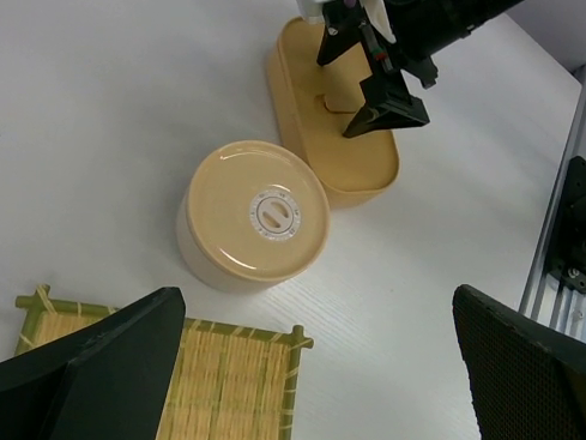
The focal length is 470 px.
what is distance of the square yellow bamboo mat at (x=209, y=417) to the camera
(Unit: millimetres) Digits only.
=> 362
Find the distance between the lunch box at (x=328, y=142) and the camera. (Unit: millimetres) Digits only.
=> 440
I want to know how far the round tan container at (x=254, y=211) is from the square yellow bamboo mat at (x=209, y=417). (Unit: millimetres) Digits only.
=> 165
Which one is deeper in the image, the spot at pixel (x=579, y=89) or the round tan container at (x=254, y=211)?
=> spot at pixel (x=579, y=89)
